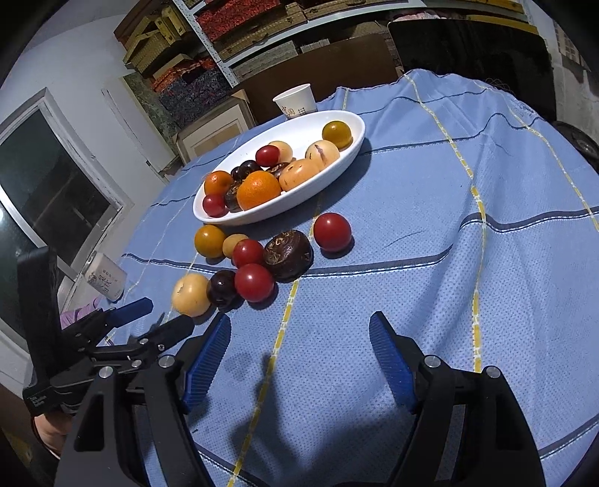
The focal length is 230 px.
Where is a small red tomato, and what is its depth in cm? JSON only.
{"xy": [254, 283], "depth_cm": 16.7}
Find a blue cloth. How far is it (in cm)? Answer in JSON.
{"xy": [331, 423], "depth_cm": 10.5}
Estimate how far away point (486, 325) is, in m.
0.098
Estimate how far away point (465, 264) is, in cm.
10.8
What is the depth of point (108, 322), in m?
0.160
